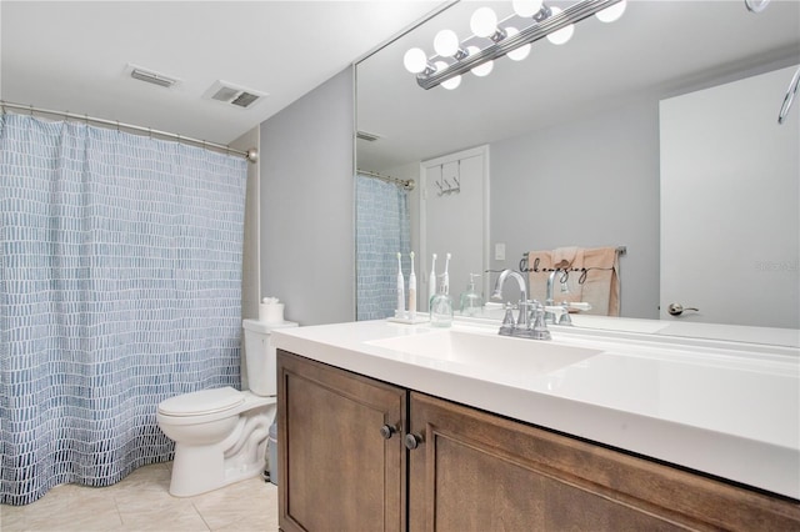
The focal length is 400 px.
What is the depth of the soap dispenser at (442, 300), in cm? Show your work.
Endpoints: (444, 273), (444, 327)
Physical size ≈ 19.3 cm
Size in the image = 327 - 273 = 54 px
Distance from the camera = focal length × physical size / size in the image = 400 × 19.3 / 54 = 143.0 cm
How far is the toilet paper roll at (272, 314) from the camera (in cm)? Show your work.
Endpoints: (258, 313), (283, 313)
Physical size ≈ 14.6 cm
Size in the image = 283 - 258 = 25 px
Distance from the camera = focal length × physical size / size in the image = 400 × 14.6 / 25 = 233.6 cm
